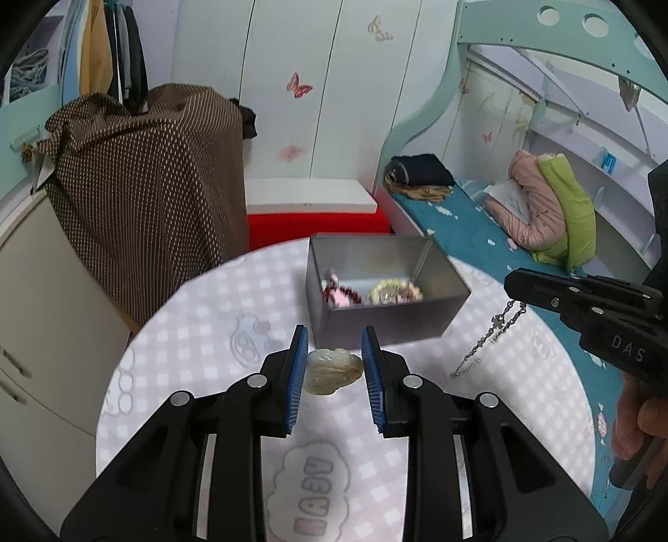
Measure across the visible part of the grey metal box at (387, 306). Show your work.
True span ≈ 11.4 cm
Endpoints: (387, 345), (388, 235)
Span in the image = √((388 - 387)² + (345 - 235)²) = 110 px
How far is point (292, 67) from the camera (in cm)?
89.2
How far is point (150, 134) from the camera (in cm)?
36.8
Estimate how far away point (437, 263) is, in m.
0.270
